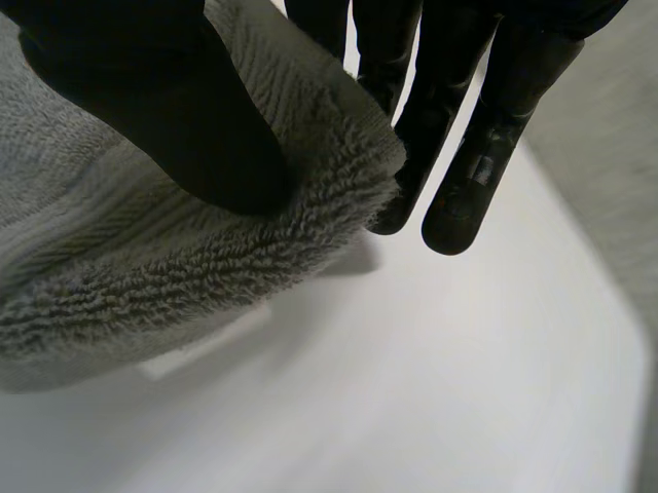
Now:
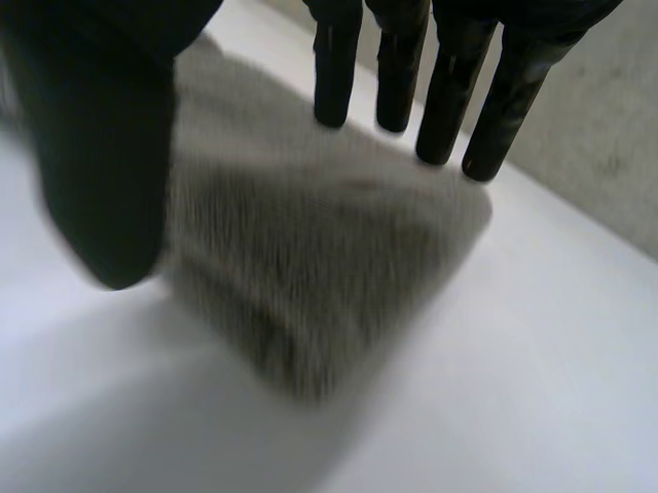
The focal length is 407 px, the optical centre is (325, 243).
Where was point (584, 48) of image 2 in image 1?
out of view
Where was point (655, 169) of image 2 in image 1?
[564, 77]
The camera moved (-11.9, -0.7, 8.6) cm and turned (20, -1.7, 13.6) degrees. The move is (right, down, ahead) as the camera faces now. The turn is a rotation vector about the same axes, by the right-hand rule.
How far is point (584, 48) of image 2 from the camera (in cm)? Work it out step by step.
In image 1: out of view, so can't triangulate
Estimated depth ~ 54.0 cm
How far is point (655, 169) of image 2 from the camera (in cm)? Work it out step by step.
In image 1: (564, 77)
Lens distortion: small
Corrected for the turn = (564, 77) rotated by (-20, 1.7, -13.6) degrees = (530, 177)
Disparity in x = 530 - 655 = -125 px
Pixels from centre = 530 - 325 = 205 px
Depth = (focal length * move right - pixels from centre * move ahead) / disparity = (407 * (-11.9) - 205 * 8.6) / (-125) = (-4843.3 - 1763) / (-125) = -6606.3 / (-125) = 52.9 cm
